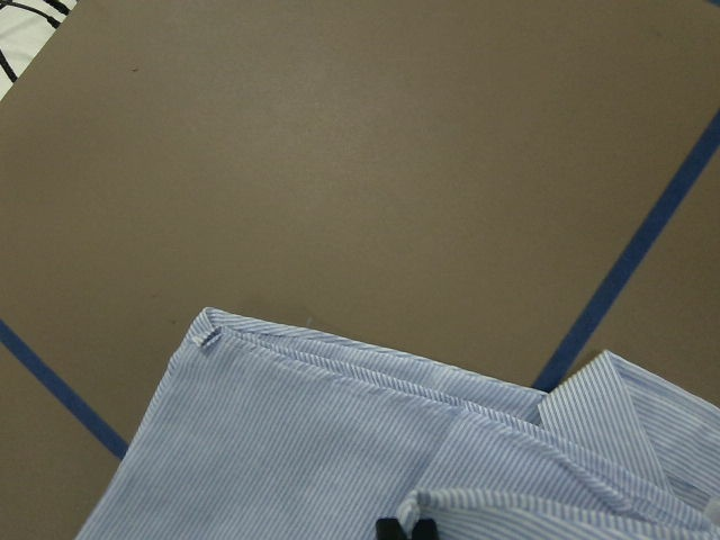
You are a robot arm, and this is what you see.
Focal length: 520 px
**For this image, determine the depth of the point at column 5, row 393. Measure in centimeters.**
~31.7 cm.

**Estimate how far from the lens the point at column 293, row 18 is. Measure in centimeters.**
~33.4 cm.

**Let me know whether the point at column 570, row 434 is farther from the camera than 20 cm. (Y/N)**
Y.

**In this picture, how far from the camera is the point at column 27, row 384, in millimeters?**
~316 mm.

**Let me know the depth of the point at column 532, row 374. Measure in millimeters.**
~260 mm.

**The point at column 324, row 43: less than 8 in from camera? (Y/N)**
N.

